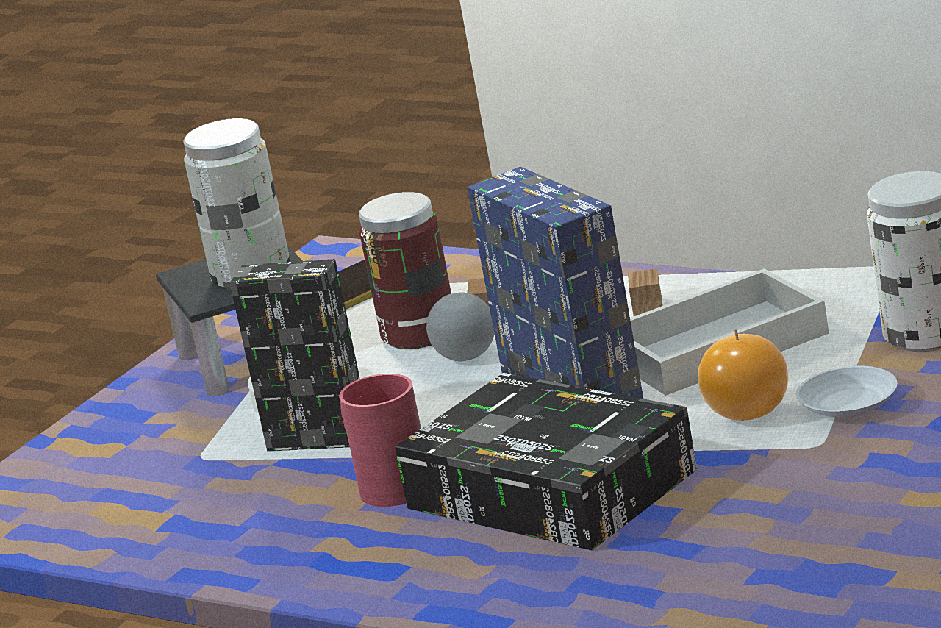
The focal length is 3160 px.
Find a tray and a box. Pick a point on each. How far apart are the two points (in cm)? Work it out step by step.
Tray: at (714, 318), depth ≈ 304.2 cm
Box: at (296, 351), depth ≈ 290.1 cm
Offset in the image plane ≈ 39.6 cm
Depth offset = 304.2 − 290.1 = 14.1 cm
Total distance = √(offset in the image plane² + depth offset²) = √(39.6² + 14.1²) = 42.0 cm
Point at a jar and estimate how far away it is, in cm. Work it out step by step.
Pixel: (403, 265)
Edges: (392, 194), (422, 347)
Apparent size = √((422 − 392)² + (347 − 194)²) = 156 px
Actual size ≈ 15.3 cm
Depth = focal length × actual size ÷ apparent size = 3160 × 15.3 ÷ 156 = 309.9 cm
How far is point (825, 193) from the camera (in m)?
3.485
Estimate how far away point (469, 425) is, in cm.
278.3
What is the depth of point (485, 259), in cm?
294.9
